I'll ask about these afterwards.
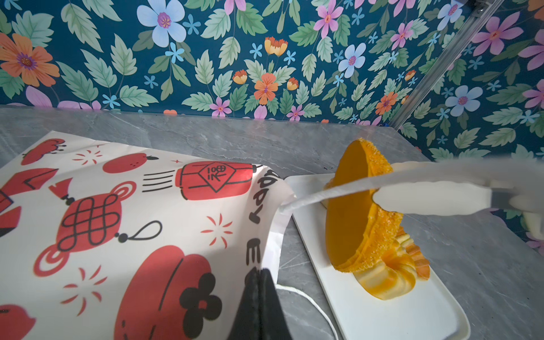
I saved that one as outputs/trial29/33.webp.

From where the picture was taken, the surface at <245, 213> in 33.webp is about 5.3 inches away.
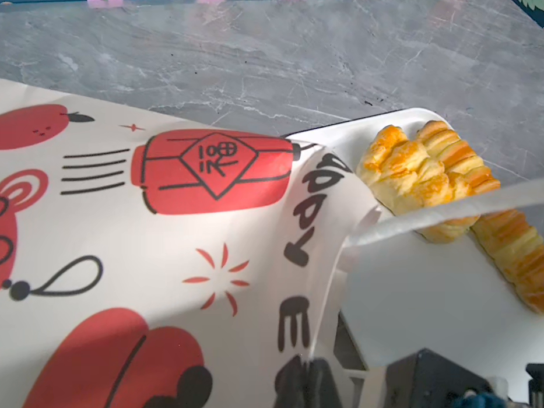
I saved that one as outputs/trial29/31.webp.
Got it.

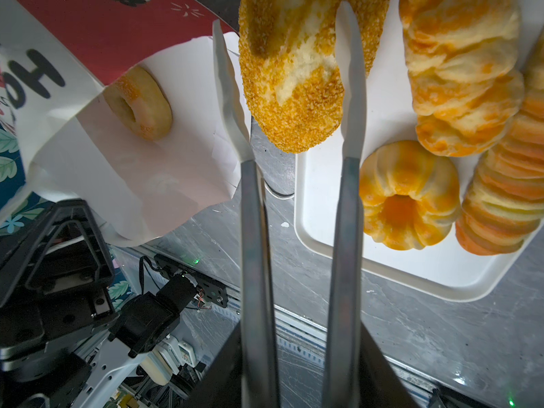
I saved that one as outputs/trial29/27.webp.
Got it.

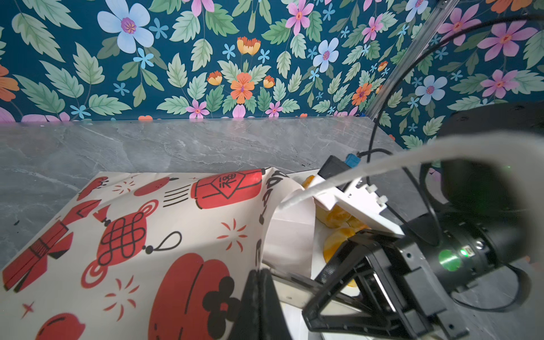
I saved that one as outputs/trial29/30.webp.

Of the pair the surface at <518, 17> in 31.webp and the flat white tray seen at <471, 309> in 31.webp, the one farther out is the surface at <518, 17> in 31.webp.
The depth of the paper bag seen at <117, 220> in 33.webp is 5.7 inches.
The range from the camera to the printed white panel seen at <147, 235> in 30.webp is 6.7 inches.
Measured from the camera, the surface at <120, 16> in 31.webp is 16.7 inches away.
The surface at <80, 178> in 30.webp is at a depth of 13.2 inches.
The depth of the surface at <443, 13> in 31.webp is 22.9 inches.
